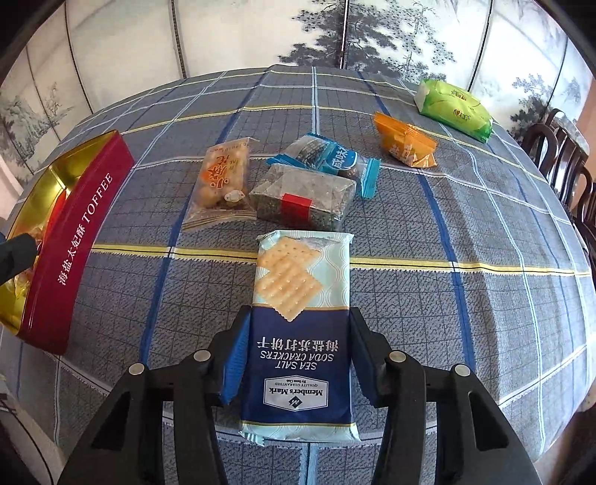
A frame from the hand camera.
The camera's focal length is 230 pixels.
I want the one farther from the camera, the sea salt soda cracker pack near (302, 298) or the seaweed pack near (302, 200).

the seaweed pack

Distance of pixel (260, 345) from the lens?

approximately 10.2 centimetres

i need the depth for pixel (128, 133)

approximately 25.7 centimetres

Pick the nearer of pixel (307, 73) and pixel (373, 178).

pixel (373, 178)

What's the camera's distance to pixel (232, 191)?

approximately 15.3 centimetres

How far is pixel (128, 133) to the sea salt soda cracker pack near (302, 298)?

approximately 38.0 centimetres

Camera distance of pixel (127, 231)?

approximately 15.7 centimetres

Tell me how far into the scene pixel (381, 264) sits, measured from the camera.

approximately 14.5 centimetres

